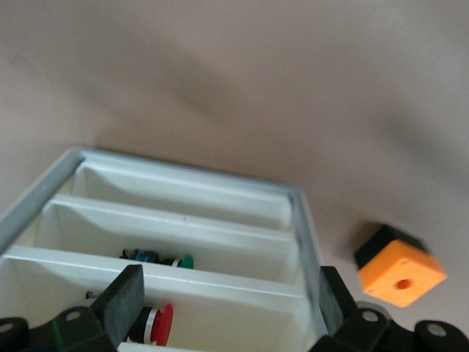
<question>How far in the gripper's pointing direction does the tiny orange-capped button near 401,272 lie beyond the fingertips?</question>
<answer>~8.2 inches</answer>
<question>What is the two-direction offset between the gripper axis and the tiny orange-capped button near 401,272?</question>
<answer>Right: 8.0 inches, down: 3.4 inches</answer>
